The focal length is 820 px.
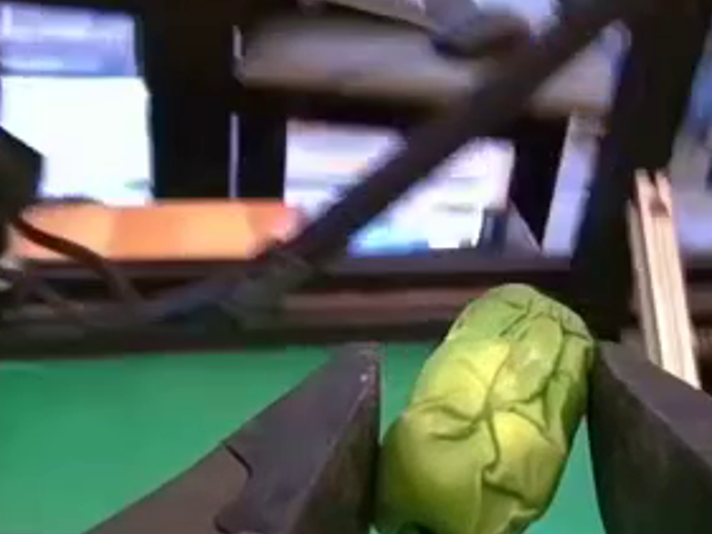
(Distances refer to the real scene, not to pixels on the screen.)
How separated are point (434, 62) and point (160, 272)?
379 millimetres

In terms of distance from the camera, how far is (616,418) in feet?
0.312

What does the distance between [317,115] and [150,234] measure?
21.2 cm

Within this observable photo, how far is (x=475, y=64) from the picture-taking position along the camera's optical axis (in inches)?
29.56

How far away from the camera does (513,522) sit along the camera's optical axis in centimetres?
9.1

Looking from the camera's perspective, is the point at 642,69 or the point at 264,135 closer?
the point at 642,69

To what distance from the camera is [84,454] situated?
15.32 inches

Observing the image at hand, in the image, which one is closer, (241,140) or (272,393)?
(272,393)

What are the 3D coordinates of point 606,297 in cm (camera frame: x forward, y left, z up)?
(48.6, -15.2, -1.8)

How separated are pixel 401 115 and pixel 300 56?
107mm

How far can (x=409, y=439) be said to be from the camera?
0.094 metres

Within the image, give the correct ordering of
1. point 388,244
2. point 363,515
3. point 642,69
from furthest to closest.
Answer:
1. point 388,244
2. point 642,69
3. point 363,515

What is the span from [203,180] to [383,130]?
0.564ft

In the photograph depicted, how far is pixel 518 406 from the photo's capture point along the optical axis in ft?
0.309

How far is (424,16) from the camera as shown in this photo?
2.674ft

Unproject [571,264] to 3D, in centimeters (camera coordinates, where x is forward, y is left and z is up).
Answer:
(48.6, -13.0, 0.2)

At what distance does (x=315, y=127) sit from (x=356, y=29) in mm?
145

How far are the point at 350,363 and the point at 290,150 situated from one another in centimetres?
65.1

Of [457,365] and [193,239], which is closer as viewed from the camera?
[457,365]

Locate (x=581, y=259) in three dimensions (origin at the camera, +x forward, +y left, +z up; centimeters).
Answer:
(47.9, -13.4, 0.5)

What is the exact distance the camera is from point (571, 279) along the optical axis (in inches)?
19.28

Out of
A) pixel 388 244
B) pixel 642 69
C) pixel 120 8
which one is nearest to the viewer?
pixel 642 69

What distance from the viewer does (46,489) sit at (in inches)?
14.57
